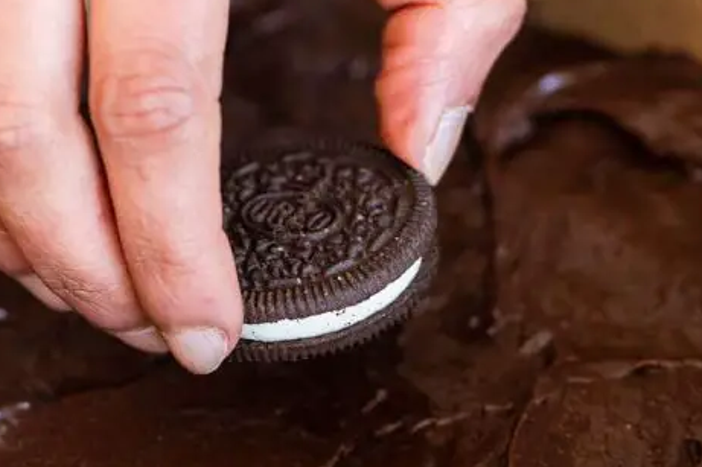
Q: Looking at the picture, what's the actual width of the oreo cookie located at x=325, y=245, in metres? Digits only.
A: 0.041
